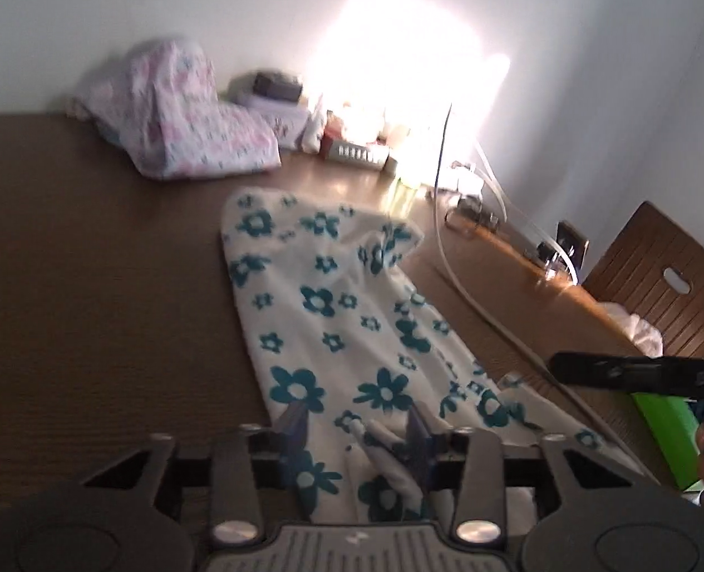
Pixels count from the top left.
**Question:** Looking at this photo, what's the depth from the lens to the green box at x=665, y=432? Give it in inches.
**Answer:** 11.8

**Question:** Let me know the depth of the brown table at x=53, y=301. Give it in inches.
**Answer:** 7.9

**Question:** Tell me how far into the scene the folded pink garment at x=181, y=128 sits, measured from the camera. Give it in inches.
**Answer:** 14.3

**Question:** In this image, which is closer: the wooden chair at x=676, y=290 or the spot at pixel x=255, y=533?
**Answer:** spot at pixel x=255, y=533

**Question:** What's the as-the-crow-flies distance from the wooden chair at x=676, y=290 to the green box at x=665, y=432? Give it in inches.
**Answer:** 25.1

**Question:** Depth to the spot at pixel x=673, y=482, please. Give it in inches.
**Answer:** 10.3

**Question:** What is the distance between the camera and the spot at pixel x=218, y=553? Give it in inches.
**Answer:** 2.1

